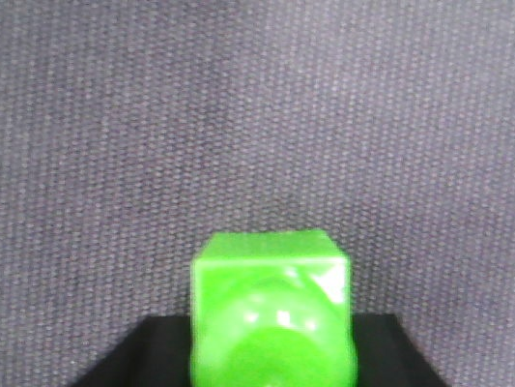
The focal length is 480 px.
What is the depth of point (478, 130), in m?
0.135
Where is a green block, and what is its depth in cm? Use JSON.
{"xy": [272, 360], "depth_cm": 8.0}
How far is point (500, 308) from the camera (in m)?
0.138
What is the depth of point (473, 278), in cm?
13.8
